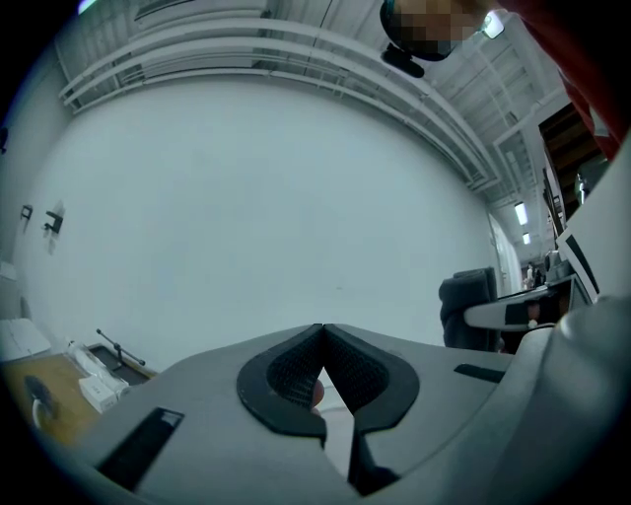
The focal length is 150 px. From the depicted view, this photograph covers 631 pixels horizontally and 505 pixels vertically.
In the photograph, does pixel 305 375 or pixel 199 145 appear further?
pixel 199 145

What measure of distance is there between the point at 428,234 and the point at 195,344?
1.24 metres

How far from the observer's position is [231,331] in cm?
38.6

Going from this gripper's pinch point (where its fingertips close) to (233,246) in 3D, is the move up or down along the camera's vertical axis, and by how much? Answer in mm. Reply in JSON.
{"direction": "up", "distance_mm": 72}

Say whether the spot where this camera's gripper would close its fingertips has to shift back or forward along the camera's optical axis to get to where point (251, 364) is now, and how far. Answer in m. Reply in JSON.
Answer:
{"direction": "back", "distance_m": 0.055}

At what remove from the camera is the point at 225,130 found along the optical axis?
0.56 meters

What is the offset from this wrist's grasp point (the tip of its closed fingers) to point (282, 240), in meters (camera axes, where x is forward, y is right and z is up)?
(0.404, -0.132, 0.094)

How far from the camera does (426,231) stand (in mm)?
806

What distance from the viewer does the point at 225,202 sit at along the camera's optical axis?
1.569 ft

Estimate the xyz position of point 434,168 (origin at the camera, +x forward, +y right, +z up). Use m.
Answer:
(1.162, 1.183, 0.851)

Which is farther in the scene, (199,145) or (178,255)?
(199,145)

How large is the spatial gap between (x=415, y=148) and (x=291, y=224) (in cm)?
152.7

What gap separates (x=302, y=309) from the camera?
0.47 m

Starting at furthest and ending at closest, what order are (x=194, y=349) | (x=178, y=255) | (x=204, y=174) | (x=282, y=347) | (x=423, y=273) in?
(x=423, y=273) > (x=204, y=174) > (x=178, y=255) > (x=194, y=349) > (x=282, y=347)

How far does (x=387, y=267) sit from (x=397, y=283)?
9.0cm

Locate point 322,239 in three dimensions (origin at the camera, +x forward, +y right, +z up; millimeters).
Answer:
(566, 19, 48)

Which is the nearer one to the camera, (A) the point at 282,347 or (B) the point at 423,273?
(A) the point at 282,347

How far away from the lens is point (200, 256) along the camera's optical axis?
0.41m

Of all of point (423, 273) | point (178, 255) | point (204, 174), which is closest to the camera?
point (178, 255)

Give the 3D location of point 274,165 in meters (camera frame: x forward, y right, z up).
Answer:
(0.586, -0.190, 0.381)

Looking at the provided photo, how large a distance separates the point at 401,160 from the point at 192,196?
1.33 meters

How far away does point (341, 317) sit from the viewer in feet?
1.67

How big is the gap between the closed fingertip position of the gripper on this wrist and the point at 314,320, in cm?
40.9

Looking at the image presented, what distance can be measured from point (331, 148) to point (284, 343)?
2.995 feet

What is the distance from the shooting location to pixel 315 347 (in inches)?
3.71

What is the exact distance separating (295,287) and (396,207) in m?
0.70

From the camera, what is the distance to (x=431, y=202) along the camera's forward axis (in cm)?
93.2
